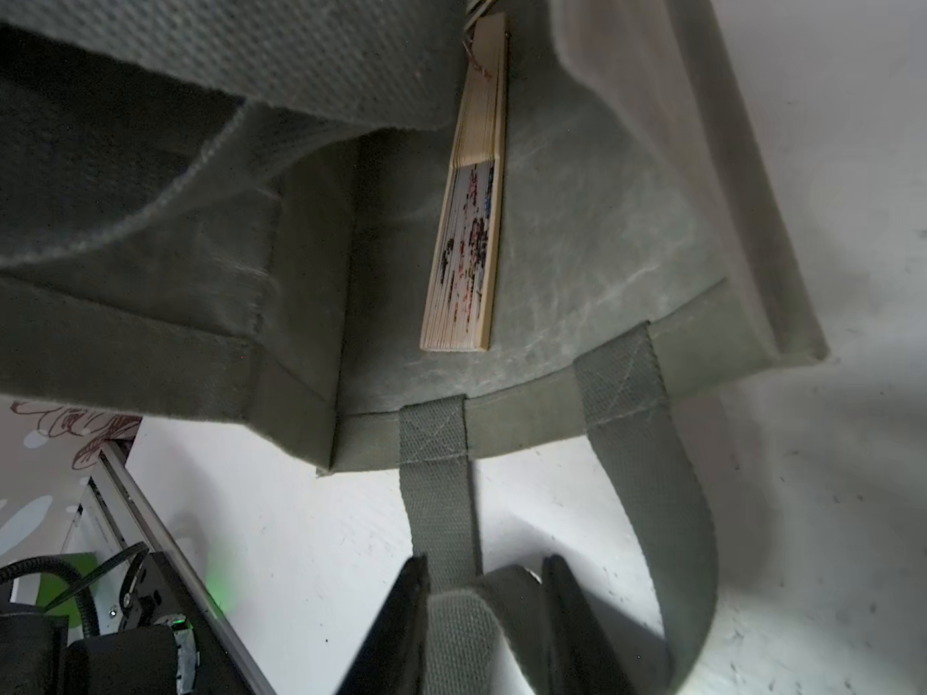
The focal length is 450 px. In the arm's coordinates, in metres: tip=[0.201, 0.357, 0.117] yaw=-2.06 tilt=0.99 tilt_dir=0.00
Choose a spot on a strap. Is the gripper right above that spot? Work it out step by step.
Strap: pixel (440, 502)
Going straight down, the gripper lands at: (639, 549)
Offset right in the picture ≈ -0.093 m
Offset up in the picture ≈ 0.016 m
Picture right, in the arm's axes = (cos(yaw), sin(yaw)) = (cos(-2.06), sin(-2.06)) = (-0.470, -0.883)
Picture up, in the arm's axes = (-sin(yaw), cos(yaw)) = (0.883, -0.470)
Move = offset right * picture right + offset up * picture up = -0.093 * (-0.470, -0.883) + 0.016 * (0.883, -0.470) = (0.058, 0.075) m
New position = tip + move = (0.201, 0.357) + (0.058, 0.075) = (0.259, 0.432) m
Length of the move = sqrt(0.058^2 + 0.075^2) = 0.095 m
Lined up (within 0.02 m)? 0.095 >= 0.02, so no
